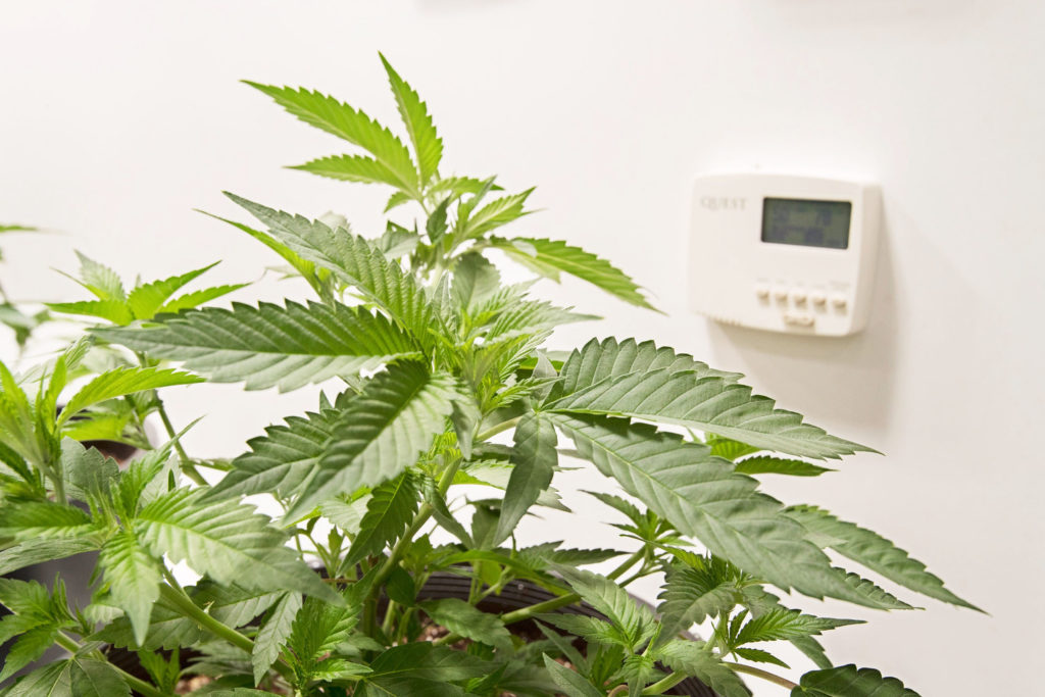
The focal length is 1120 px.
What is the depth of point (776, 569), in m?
0.402
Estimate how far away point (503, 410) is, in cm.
49.4
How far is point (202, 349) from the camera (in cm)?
42.3
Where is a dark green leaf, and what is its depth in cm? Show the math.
Location: (875, 552)
Endpoints: (789, 508), (977, 608)
Span in the image = sqrt((977 - 789)^2 + (608 - 508)^2) = 213 px
Actual span ≈ 9.0 cm
Depth = focal length * actual span / span in the image = 1120 * 9.0 / 213 = 47.3 cm
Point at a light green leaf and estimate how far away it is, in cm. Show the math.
Location: (708, 503)
Endpoints: (555, 415), (894, 606)
Span in the image = sqrt((894 - 555)^2 + (606 - 415)^2) = 389 px
Actual span ≈ 14.7 cm
Depth = focal length * actual span / span in the image = 1120 * 14.7 / 389 = 42.3 cm
